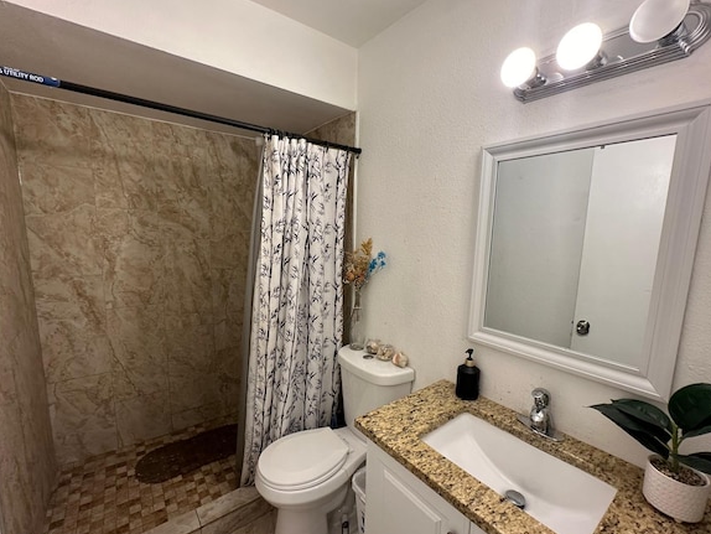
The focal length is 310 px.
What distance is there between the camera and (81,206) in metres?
1.83

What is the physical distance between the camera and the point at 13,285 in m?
1.39

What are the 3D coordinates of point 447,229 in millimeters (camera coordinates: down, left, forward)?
(-155, -389, 1312)

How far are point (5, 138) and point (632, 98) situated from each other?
2.57 metres

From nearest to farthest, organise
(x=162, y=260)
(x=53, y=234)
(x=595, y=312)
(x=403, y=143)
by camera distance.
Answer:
(x=595, y=312)
(x=403, y=143)
(x=53, y=234)
(x=162, y=260)

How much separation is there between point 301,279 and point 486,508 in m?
1.18

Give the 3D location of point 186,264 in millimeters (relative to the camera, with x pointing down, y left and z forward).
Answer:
(-15, 1215, 2197)

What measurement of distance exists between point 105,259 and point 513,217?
2.29 m

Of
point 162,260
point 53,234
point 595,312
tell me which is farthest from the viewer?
point 162,260

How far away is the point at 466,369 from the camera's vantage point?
1189mm

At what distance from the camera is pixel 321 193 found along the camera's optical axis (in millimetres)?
1622

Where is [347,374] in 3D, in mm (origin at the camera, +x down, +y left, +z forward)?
(565, 43, 1592)

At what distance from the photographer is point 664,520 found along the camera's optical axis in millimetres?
708

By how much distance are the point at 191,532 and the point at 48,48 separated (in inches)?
85.0

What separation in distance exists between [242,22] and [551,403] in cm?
193

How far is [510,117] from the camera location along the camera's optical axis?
1118mm

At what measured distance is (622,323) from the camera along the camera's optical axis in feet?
2.92

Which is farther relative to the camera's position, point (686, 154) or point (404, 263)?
point (404, 263)

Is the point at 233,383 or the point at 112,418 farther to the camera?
the point at 233,383

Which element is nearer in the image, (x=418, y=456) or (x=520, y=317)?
(x=418, y=456)

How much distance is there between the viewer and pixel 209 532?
146 cm

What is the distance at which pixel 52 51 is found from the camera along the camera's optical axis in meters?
1.23

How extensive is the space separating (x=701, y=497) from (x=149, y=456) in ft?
8.55
